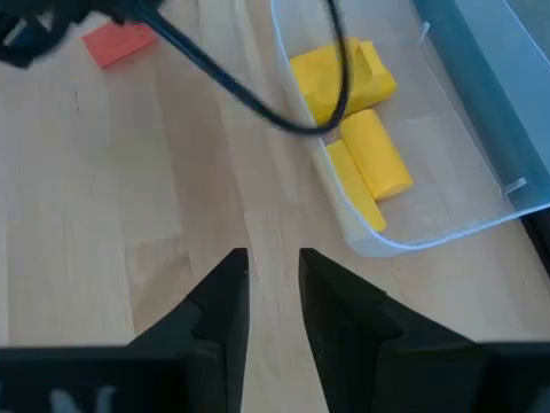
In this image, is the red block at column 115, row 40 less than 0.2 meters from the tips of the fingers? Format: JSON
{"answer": false}
